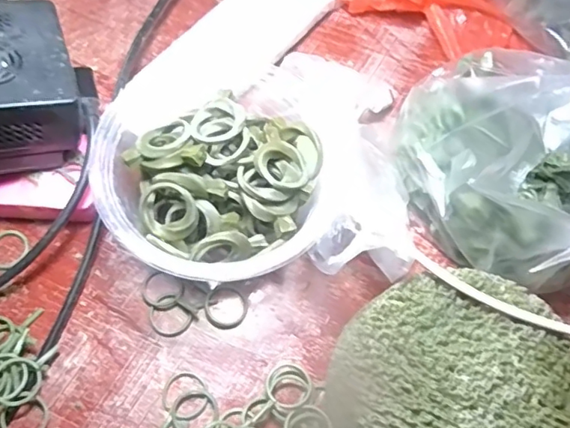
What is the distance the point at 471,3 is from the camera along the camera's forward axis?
0.354 metres

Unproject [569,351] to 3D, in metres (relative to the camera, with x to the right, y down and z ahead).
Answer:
(0.119, 0.058, 0.237)

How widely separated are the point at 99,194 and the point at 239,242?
66mm

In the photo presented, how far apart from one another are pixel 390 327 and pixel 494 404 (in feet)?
0.160

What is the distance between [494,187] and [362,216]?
5.7 cm

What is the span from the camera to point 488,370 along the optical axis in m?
0.225

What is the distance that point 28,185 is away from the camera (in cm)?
27.5

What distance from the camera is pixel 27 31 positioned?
0.257 meters

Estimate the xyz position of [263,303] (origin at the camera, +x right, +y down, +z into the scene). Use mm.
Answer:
(-12, 47, 280)

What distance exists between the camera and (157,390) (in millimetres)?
258

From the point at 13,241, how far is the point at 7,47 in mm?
102

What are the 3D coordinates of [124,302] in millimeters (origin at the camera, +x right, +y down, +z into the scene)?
(-84, 46, 273)

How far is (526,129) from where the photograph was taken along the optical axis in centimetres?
22.8

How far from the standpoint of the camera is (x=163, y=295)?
27.7 cm

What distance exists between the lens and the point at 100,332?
10.52 inches

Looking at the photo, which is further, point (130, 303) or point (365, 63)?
point (365, 63)

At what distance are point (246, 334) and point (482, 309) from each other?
4.44 inches

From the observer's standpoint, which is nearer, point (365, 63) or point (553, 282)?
point (553, 282)

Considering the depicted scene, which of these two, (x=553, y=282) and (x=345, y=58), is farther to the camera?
(x=345, y=58)

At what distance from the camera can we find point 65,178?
28.1 cm

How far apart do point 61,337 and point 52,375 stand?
0.018m
